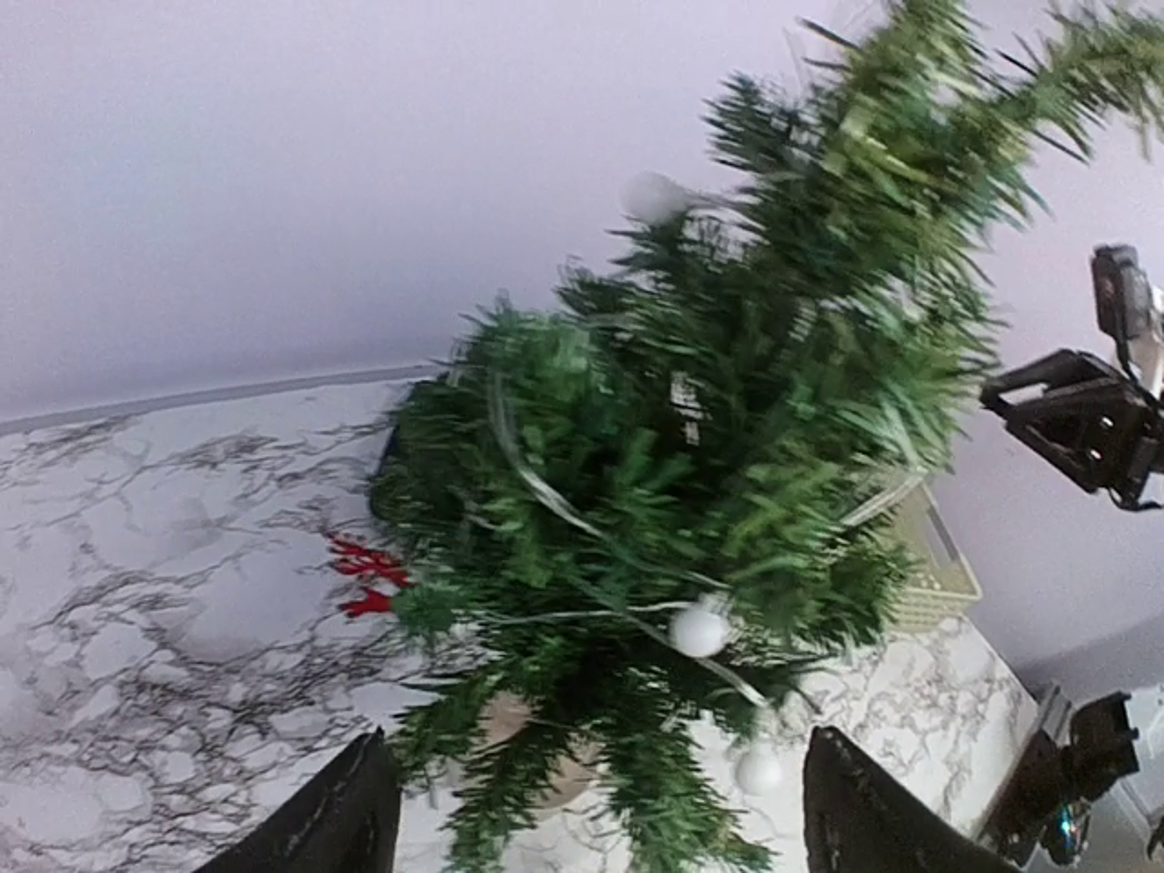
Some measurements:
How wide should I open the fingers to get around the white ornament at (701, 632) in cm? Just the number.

1.7

